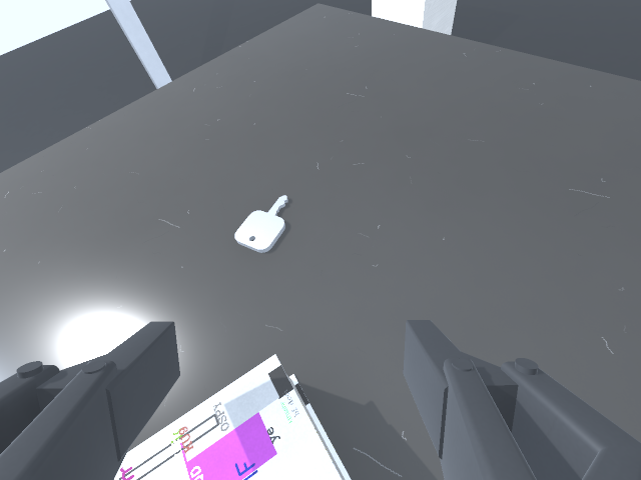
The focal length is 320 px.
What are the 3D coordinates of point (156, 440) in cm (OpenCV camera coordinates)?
(-5.8, 7.1, 11.2)

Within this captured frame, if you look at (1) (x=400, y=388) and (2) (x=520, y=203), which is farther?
(2) (x=520, y=203)

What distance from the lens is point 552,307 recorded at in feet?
0.50

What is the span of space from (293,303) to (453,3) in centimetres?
175.9

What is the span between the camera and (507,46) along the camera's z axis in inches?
74.51

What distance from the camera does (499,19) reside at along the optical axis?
6.875 ft

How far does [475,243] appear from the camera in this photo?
0.585 feet

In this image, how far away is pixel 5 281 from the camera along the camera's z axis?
21.2 cm

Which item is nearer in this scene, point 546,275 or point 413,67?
point 546,275

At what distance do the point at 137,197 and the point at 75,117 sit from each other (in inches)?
100.89

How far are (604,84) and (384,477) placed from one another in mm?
309

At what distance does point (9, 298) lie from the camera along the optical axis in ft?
0.67

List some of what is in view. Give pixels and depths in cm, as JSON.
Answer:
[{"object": "key", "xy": [262, 228], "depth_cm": 20.2}]

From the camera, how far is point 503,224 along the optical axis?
0.18 metres

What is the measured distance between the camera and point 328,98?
0.930 ft

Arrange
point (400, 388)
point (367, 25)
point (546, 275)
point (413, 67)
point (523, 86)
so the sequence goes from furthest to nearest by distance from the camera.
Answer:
point (367, 25), point (413, 67), point (523, 86), point (546, 275), point (400, 388)

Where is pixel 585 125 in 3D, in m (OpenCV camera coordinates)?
(0.184, -0.079, 0.219)

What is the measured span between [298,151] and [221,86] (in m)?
0.14
